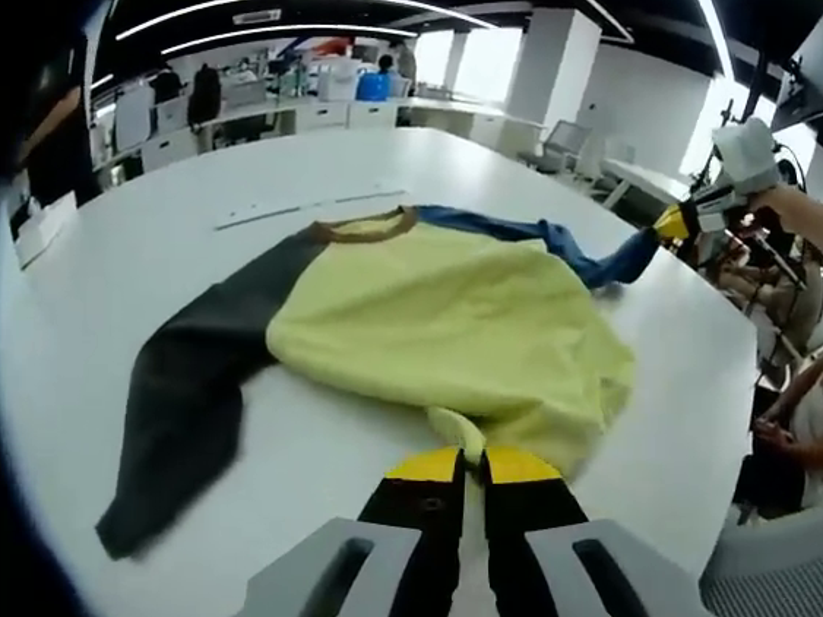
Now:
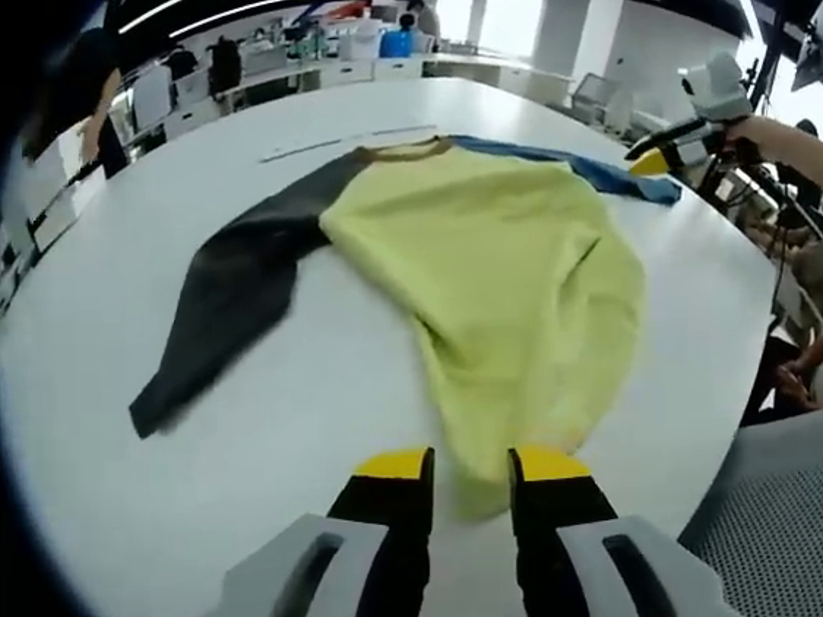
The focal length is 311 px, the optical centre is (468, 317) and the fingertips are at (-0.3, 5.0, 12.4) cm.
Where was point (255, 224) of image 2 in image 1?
[195, 328]
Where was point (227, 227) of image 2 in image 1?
[169, 324]
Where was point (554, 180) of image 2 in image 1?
[530, 263]
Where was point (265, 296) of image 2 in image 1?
[210, 430]
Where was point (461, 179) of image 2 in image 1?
[427, 265]
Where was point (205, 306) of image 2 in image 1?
[150, 433]
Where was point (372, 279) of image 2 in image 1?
[335, 398]
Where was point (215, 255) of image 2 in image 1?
[157, 361]
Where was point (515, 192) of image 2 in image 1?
[488, 279]
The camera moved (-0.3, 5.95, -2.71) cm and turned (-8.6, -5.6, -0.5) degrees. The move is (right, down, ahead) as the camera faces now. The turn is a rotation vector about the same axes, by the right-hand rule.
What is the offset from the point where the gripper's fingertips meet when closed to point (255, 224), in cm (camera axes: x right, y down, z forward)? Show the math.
In image 1: (195, 328)
Lens distortion: too large to triangulate
Estimated depth ≈ 20.8 cm
Right of the camera ≈ -18.0 cm
Down from the camera ≈ -7.8 cm
From the fingertips = (right, down, depth) - fingertips = (-18.0, -7.8, 20.8) - (-0.3, 5.0, 12.4) = (-17.7, -12.8, 8.4) cm
Between the fingers? no
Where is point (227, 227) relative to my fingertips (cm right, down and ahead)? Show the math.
In image 1: (169, 324)
Lens distortion: too large to triangulate
Estimated depth ≈ 21.1 cm
Right of the camera ≈ -22.0 cm
Down from the camera ≈ -8.2 cm
From the fingertips = (right, down, depth) - fingertips = (-22.0, -8.2, 21.1) - (-0.3, 5.0, 12.4) = (-21.7, -13.2, 8.7) cm
Between the fingers? no
